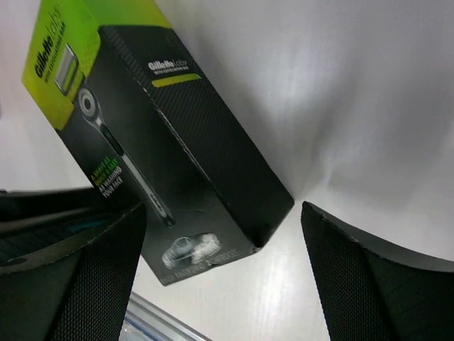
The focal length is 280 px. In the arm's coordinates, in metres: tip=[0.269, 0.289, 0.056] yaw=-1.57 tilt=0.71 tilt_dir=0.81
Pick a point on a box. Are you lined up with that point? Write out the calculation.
Box: pixel (135, 109)
Where the gripper would land if it went straight down: (222, 209)
Error right in the image ≈ -0.048 m
Error up in the image ≈ 0.050 m
Image right, in the arm's axes = (cos(yaw), sin(yaw)) = (cos(-1.57), sin(-1.57)) = (0.001, -1.000)
Image up, in the arm's axes = (-sin(yaw), cos(yaw)) = (1.000, 0.001)
Move = error right × image right + error up × image up = -0.048 × (0.001, -1.000) + 0.050 × (1.000, 0.001) = (0.050, 0.048) m
New position = tip + move = (0.269, 0.289) + (0.050, 0.048) = (0.319, 0.337) m
Distance to move = √(0.050² + 0.048²) = 0.069 m
Lined up (within 0.02 m)? 0.069 ≥ 0.02, so no
